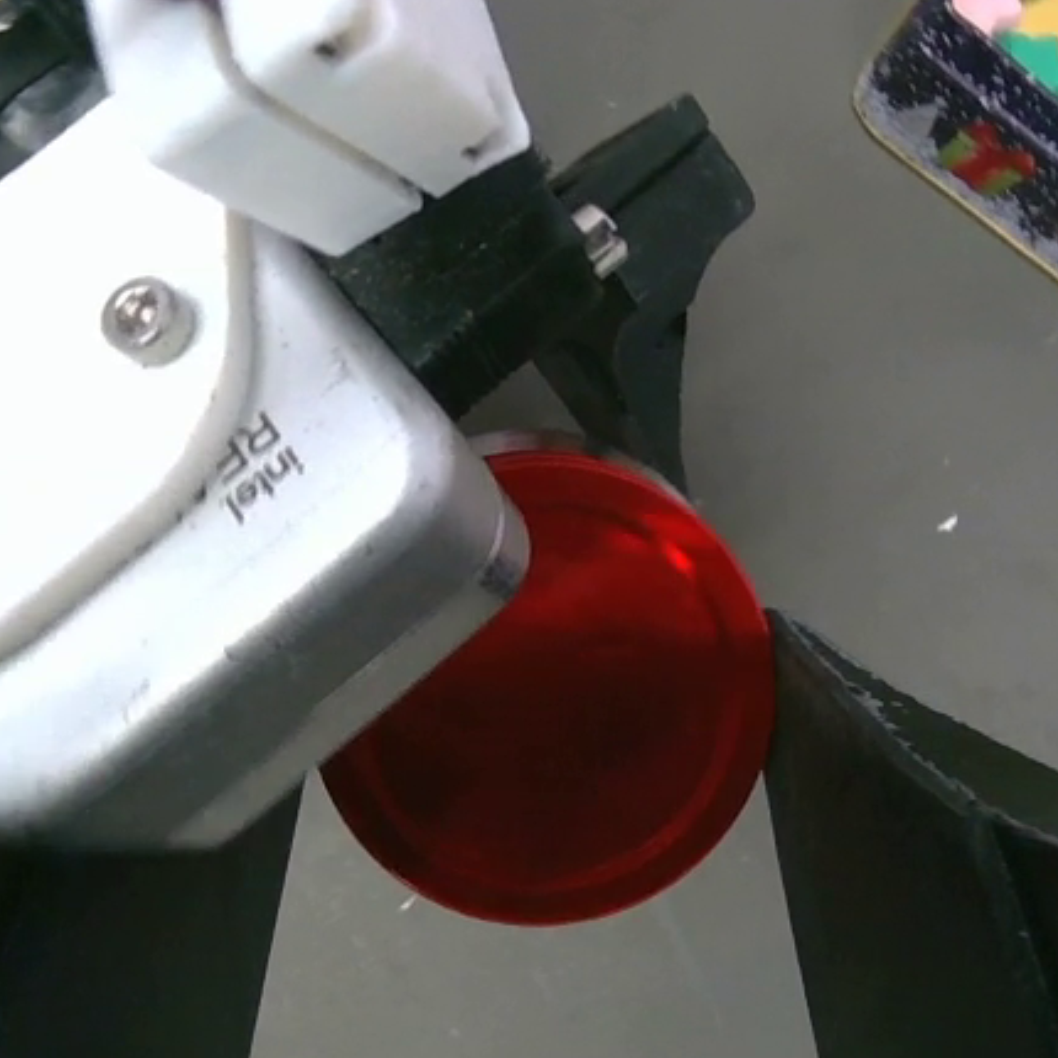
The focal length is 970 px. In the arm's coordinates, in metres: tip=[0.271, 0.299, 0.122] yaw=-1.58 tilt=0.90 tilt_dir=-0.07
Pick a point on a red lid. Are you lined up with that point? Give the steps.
Red lid: at (572, 763)
Spot straight below the gripper: (534, 633)
Gap right in the picture ≈ 0.004 m
Gap up in the picture ≈ -0.016 m
Picture right, in the arm's axes = (cos(yaw), sin(yaw)) = (cos(-1.58), sin(-1.58)) = (-0.009, -1.000)
Picture up, in the arm's axes = (-sin(yaw), cos(yaw)) = (1.000, -0.009)
Move = gap right · picture right + gap up · picture up = 0.004 · (-0.009, -1.000) + (-0.016) · (1.000, -0.009) = (-0.016, -0.004) m
Goal = tip + move = (0.271, 0.299) + (-0.016, -0.004) = (0.255, 0.295) m
Length of the move = √((-0.016)² + (-0.004)²) = 0.016 m
Lined up (within 0.02 m)? 0.016 < 0.02, so yes
